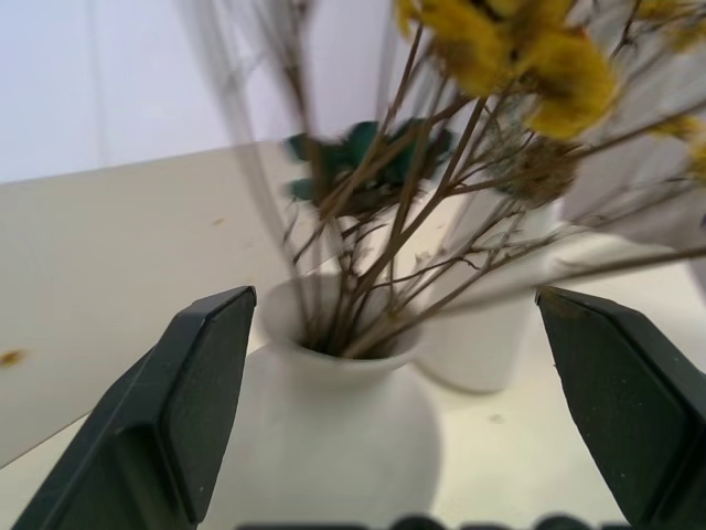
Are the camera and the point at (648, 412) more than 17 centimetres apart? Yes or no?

no

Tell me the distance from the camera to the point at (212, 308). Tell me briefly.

Somewhere near 8 centimetres.

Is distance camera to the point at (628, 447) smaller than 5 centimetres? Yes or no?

no

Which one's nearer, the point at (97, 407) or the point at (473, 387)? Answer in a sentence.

That's the point at (97, 407).

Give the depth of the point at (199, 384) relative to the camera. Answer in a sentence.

The camera is 7 centimetres from the point at (199, 384).

